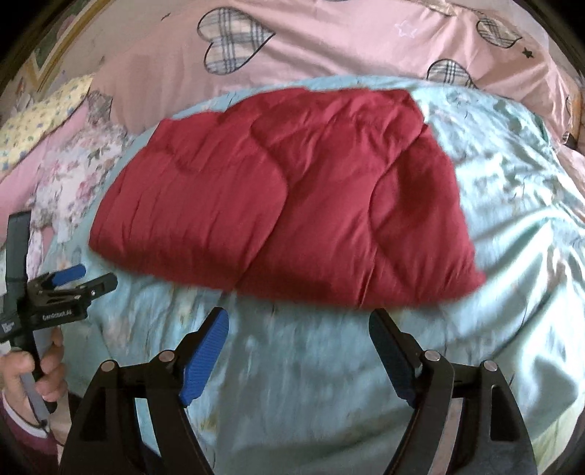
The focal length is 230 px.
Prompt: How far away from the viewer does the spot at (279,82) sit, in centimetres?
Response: 46.7 cm

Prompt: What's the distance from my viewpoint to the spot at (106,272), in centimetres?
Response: 28.1 cm

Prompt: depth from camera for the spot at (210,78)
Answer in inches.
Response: 17.2 in

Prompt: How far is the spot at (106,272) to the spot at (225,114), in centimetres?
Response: 32.8 cm

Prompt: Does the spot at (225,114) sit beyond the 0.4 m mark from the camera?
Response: No

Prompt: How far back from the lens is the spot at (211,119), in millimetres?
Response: 300 mm

